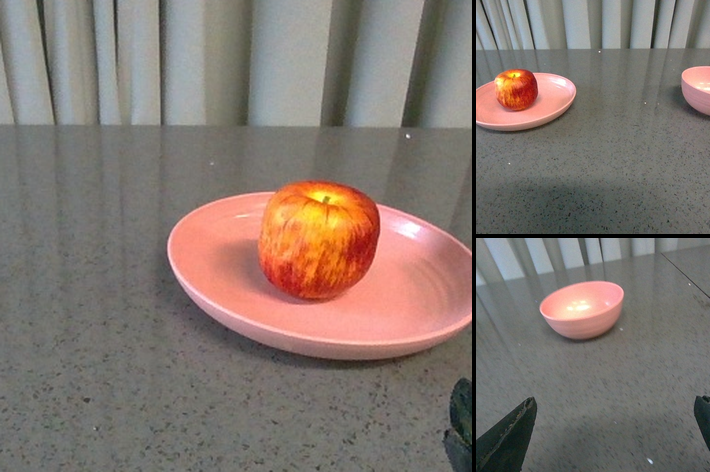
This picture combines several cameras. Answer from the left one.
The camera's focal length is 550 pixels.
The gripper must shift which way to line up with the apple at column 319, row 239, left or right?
Looks like right.
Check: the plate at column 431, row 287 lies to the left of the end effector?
no
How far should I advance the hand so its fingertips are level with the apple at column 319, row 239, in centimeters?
19.4 cm or so.
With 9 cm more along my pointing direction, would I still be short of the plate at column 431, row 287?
yes
